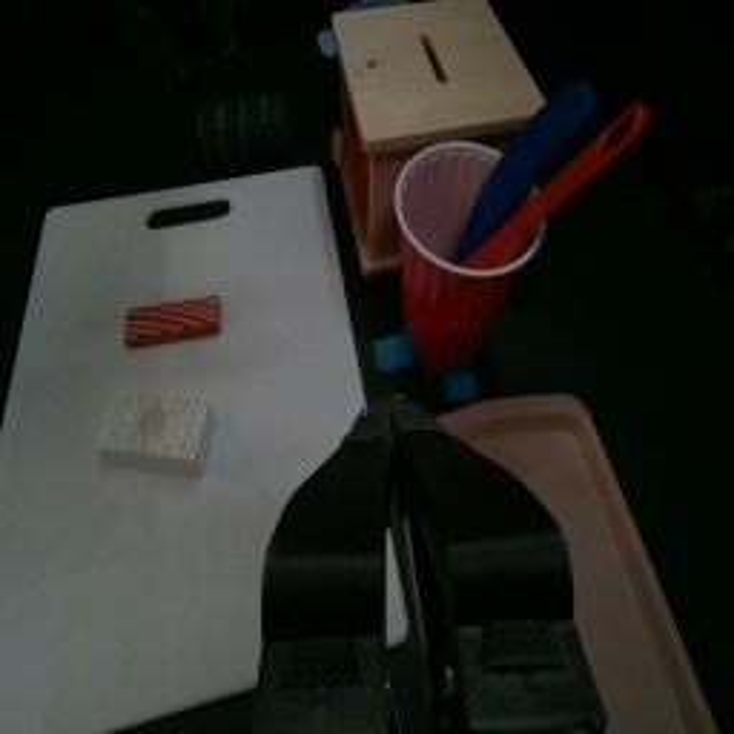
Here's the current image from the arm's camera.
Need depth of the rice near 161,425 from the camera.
About 0.35 m from the camera.
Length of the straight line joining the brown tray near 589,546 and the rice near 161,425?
~0.32 m
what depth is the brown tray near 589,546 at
0.31 m, roughly.
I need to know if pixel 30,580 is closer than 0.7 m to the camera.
yep
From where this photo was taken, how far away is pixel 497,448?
Roughly 0.35 m from the viewpoint.
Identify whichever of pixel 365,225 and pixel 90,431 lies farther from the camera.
Pixel 365,225, by depth.
